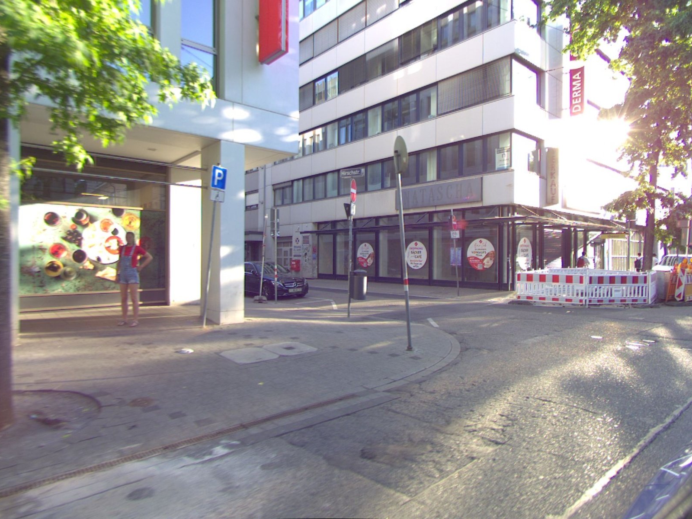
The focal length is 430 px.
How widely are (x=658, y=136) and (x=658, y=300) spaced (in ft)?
17.5

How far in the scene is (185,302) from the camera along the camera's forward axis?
39.2 ft

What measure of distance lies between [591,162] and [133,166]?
23.1 m

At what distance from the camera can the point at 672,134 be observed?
50.0ft

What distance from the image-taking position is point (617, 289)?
57.0 ft

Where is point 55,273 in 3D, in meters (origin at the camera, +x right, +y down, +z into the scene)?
(-7.00, 0.31, 10.06)

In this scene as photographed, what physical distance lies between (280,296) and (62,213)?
8.45m

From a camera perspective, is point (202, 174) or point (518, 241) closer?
point (202, 174)

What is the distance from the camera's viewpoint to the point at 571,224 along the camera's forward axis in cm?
1983

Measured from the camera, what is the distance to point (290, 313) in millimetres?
10846

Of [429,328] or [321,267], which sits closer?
[429,328]

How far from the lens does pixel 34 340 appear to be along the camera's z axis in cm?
688

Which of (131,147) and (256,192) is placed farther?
(256,192)

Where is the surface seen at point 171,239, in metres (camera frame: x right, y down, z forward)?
(-4.83, -0.54, 11.70)

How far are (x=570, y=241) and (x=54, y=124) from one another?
927 inches

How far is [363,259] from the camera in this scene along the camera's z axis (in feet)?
83.3

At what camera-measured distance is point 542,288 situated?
1618cm

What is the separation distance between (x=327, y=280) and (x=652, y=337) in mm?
18789

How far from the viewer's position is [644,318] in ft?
36.1

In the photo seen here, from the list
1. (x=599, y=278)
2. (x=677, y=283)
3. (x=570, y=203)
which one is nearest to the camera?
(x=599, y=278)

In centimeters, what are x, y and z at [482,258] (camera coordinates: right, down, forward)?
(616, -4, 1968)

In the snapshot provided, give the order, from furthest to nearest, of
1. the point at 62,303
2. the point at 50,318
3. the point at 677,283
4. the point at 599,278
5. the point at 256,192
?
the point at 256,192 > the point at 677,283 > the point at 599,278 > the point at 62,303 > the point at 50,318

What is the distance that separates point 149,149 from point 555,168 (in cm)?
1737
